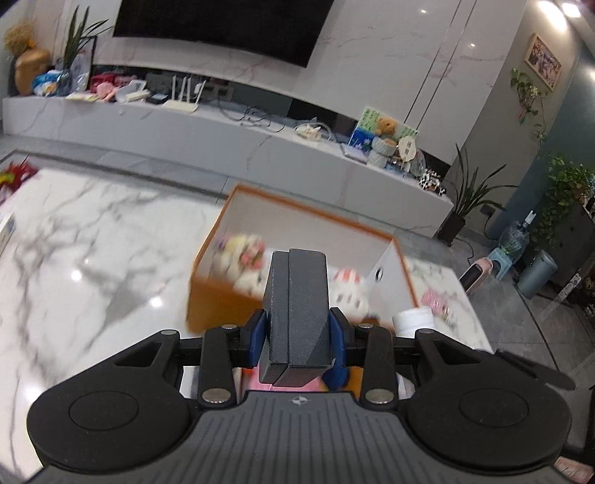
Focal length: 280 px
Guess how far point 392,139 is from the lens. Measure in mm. 1534 mm
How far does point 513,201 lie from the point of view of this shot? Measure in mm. 1874 mm
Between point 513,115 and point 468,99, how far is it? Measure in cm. 47.5 cm
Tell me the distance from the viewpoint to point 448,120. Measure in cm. 148.9 cm
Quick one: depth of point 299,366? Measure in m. 0.121 m
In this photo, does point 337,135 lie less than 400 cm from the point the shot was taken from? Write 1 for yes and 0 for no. 1
